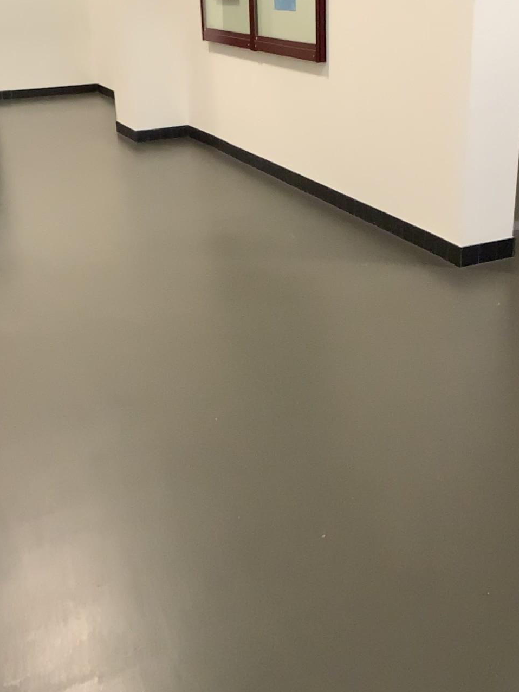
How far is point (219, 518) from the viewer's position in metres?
2.27

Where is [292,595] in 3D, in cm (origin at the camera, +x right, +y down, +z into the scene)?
(7, 56, 200)

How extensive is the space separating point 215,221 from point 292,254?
0.68 metres

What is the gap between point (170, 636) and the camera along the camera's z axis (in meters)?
1.90

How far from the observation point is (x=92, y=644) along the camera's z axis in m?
1.89

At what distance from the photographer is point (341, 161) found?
475cm

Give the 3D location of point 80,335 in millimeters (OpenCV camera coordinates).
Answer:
(-690, -40, 3367)

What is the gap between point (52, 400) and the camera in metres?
2.89

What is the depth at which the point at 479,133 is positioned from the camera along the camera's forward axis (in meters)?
3.67

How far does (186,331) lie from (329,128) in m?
1.98

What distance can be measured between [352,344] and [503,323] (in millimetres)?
613

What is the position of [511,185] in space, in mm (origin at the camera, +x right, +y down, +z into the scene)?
(1159, -736, 3918)

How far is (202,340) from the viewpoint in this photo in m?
3.29

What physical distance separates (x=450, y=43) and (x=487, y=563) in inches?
95.8

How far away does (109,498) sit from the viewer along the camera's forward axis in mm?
2371

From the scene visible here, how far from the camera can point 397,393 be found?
287 cm

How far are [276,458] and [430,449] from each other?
45 cm
